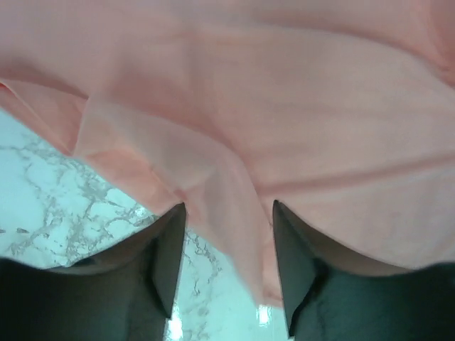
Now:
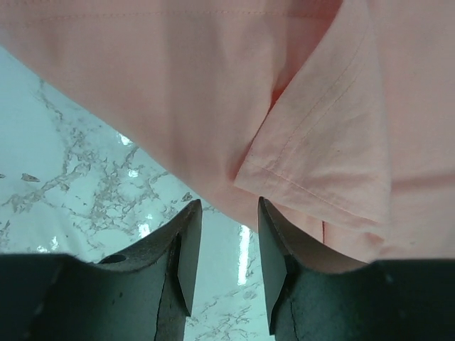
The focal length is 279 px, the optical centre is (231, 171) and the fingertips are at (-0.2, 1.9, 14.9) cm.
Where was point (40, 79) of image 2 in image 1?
[25, 168]
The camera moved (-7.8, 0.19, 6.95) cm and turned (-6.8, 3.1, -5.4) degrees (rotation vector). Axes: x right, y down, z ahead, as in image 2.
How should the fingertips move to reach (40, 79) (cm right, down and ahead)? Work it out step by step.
In image 1: (25, 168)
Lens distortion: small, but there's too little parallax to triangulate reliably
Depth ≈ 13.4 cm
Right of the camera ≈ -9.3 cm
Down from the camera ≈ -4.5 cm
Offset = (right, down, depth) − fingertips = (-9.3, -4.5, 13.4) − (-0.2, 1.9, 14.9) = (-9.1, -6.4, -1.5) cm
Between the fingers? no
